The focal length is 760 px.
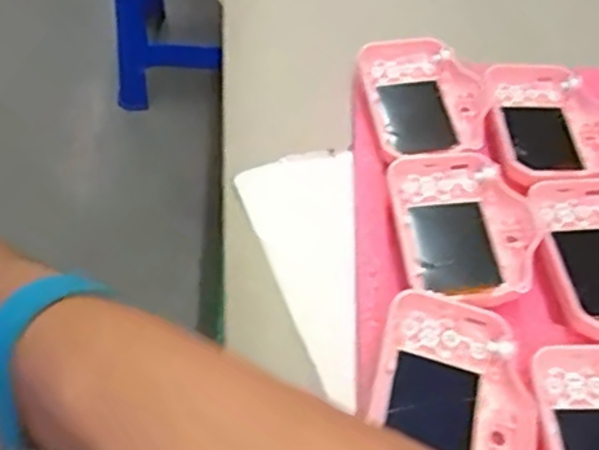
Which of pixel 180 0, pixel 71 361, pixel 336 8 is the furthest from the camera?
pixel 180 0

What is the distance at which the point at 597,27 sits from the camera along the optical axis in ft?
1.67

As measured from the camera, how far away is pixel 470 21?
1.718 ft

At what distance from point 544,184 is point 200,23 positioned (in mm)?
1383

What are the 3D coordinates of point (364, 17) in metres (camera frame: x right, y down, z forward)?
(0.043, -0.136, 0.497)

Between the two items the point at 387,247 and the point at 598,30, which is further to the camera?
the point at 598,30

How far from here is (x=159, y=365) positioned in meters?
0.20

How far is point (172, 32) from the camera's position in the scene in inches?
64.96

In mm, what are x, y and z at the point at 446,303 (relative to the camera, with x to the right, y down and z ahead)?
(59, 32, 305)

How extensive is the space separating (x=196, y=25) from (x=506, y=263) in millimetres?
1408

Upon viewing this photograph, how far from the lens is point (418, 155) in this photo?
367mm

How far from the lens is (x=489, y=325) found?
305mm

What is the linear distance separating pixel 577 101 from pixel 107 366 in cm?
29.8

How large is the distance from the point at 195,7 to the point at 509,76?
4.318 ft

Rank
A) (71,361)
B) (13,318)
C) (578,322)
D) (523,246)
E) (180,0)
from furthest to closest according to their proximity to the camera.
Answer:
(180,0) > (523,246) > (578,322) > (13,318) > (71,361)

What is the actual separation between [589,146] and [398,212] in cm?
11.3

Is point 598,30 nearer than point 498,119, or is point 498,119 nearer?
point 498,119

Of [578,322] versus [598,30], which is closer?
[578,322]

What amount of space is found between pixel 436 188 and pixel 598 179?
76 millimetres

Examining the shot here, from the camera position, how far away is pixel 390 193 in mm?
357

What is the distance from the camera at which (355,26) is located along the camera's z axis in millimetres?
496

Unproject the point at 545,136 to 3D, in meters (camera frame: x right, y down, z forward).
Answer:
(0.131, -0.047, 0.398)

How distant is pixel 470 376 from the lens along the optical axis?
0.30 meters
